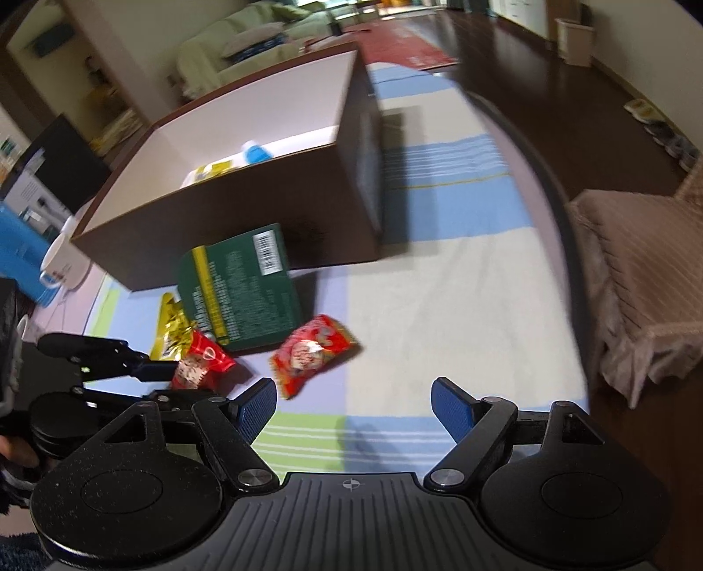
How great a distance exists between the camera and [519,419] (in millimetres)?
81

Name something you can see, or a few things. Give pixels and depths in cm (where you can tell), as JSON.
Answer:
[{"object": "yellow pouch", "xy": [211, 169]}, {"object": "blue tube", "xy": [257, 154]}, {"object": "white mug", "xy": [62, 264], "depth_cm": 44.9}, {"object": "box", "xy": [246, 193], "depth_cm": 24.5}, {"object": "checked tablecloth", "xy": [440, 286], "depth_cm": 26.9}]

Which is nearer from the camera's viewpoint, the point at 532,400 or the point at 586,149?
the point at 532,400

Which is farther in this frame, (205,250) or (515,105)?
(515,105)

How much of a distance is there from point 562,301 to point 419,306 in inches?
4.83

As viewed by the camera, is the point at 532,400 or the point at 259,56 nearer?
the point at 532,400

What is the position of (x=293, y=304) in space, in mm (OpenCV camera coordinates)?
(-41, -2, 274)

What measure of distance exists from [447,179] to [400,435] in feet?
0.860

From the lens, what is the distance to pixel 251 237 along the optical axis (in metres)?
0.270

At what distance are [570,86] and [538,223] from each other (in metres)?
2.378

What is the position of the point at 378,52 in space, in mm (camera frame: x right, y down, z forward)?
(113, -800, 801)

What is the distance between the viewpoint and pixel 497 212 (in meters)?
0.285

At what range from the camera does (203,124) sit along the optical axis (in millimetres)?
436

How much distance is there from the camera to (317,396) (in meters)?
0.255

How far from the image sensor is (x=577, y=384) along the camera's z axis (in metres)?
0.191

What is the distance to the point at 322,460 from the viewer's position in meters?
0.228

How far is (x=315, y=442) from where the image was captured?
0.775 feet

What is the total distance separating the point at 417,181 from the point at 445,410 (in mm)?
288
